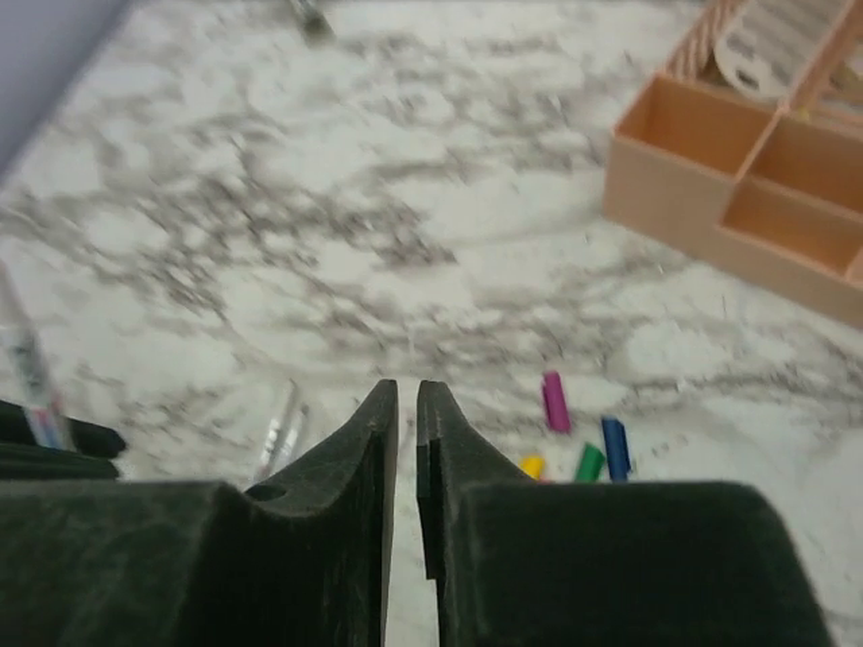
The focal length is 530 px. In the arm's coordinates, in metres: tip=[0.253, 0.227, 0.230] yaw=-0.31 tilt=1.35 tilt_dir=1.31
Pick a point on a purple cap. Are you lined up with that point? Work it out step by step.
Purple cap: at (553, 390)
Spot straight below the gripper: (493, 504)
Offset right in the image ≈ 0.046 m
Offset up in the image ≈ 0.070 m
Image right, in the arm's axes = (cos(yaw), sin(yaw)) = (cos(-0.31), sin(-0.31)) = (0.952, -0.305)
Image up, in the arm's axes = (-sin(yaw), cos(yaw)) = (0.305, 0.952)
Move = offset right * image right + offset up * image up = 0.046 * (0.952, -0.305) + 0.070 * (0.305, 0.952) = (0.065, 0.053) m
Target = tip + move = (0.253, 0.227) + (0.065, 0.053) = (0.318, 0.280) m
Length of the move = sqrt(0.065^2 + 0.053^2) = 0.084 m
Lined up (within 0.02 m)? 0.084 >= 0.02, so no
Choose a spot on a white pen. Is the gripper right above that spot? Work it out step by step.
White pen: at (49, 425)
Spot straight below the gripper: (493, 504)
Offset right in the image ≈ -0.145 m
Offset up in the image ≈ 0.007 m
Image right, in the arm's axes = (cos(yaw), sin(yaw)) = (cos(-0.31), sin(-0.31)) = (0.952, -0.305)
Image up, in the arm's axes = (-sin(yaw), cos(yaw)) = (0.305, 0.952)
Move = offset right * image right + offset up * image up = -0.145 * (0.952, -0.305) + 0.007 * (0.305, 0.952) = (-0.136, 0.051) m
Target = tip + move = (0.253, 0.227) + (-0.136, 0.051) = (0.117, 0.278) m
Length of the move = sqrt((-0.136)^2 + 0.051^2) = 0.145 m
Lined up (within 0.02 m)? 0.145 >= 0.02, so no
